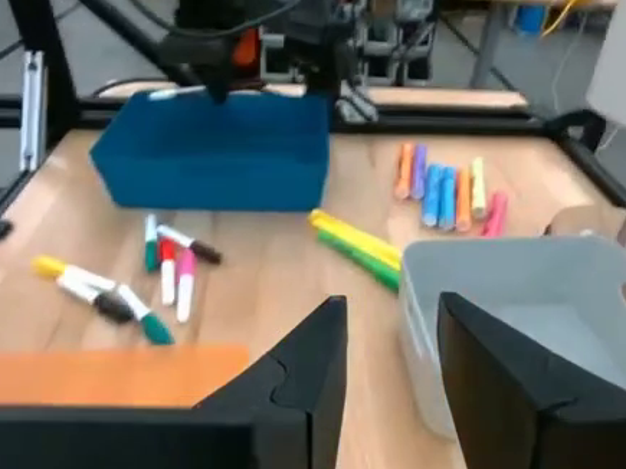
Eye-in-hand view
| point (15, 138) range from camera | 227 cm |
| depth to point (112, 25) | 59 cm |
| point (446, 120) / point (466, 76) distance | 248 cm |
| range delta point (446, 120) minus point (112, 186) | 20 cm |
